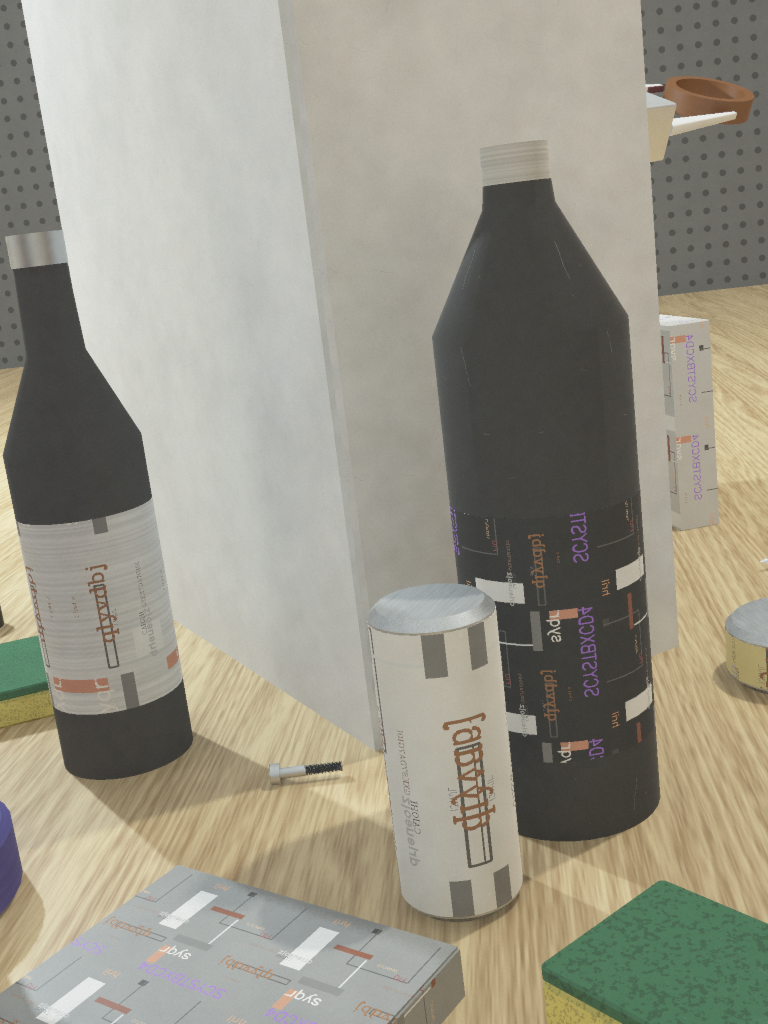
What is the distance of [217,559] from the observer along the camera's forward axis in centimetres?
81.0

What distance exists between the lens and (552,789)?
0.534 meters

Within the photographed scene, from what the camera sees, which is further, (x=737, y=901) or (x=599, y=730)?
(x=599, y=730)

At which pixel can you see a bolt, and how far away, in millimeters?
(300,771), 627 millimeters

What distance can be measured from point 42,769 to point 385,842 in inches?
9.32

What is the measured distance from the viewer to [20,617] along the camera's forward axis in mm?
984

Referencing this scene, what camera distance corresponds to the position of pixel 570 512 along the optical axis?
1.646 ft

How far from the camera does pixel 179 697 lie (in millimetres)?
679

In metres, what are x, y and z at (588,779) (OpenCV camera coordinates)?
(0.093, 0.122, 0.532)

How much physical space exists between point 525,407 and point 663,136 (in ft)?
2.535

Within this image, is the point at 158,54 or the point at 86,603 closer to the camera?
the point at 86,603

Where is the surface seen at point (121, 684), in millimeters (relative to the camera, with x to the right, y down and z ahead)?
(-145, 96, 648)

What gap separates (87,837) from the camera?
1.960ft

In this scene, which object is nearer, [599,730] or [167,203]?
[599,730]

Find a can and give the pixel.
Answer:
(446, 749)

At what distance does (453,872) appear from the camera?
0.478 metres

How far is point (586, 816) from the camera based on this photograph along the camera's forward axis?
536mm

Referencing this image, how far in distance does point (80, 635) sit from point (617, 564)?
11.78 inches

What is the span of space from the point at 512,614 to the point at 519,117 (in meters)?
0.282
